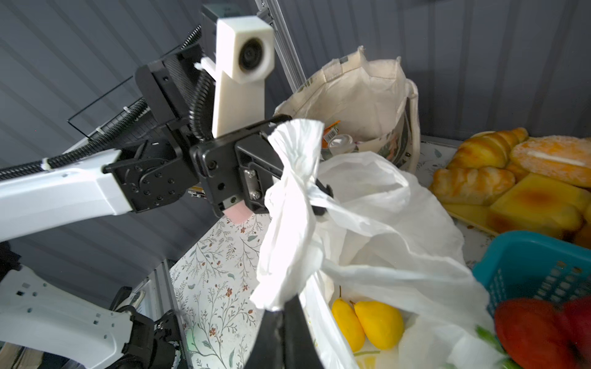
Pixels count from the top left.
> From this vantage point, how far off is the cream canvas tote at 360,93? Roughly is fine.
About 482 mm from the camera.
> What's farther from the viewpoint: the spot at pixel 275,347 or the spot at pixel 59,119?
The spot at pixel 59,119, by depth.
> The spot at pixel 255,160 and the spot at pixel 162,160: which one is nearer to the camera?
That's the spot at pixel 255,160.
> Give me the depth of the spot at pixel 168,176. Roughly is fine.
Close to 227 mm.
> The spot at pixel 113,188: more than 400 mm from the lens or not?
No
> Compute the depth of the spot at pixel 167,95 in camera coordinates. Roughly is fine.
It's roughly 206 mm from the lens.
